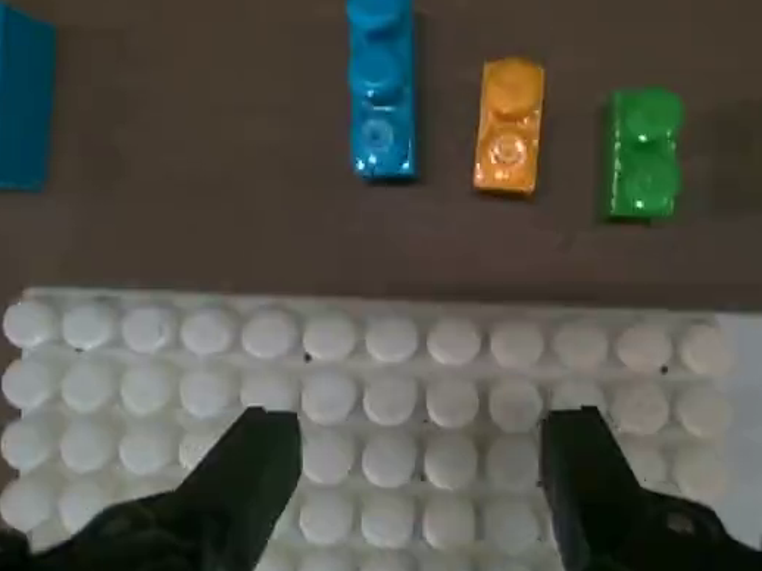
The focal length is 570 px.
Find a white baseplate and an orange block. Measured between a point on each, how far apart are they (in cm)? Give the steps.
White baseplate: pixel (427, 383), depth ~ 28.8 cm
Orange block: pixel (509, 127), depth ~ 27.2 cm
Offset across the image ~ 13.3 cm
Depth offset = 28.8 - 27.2 = 1.6 cm
Straight-line distance = sqrt(offset across the image**2 + depth offset**2) = sqrt(13.3**2 + 1.6**2) = 13.4 cm
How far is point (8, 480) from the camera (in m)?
0.327
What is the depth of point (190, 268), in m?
0.324
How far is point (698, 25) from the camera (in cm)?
31.3
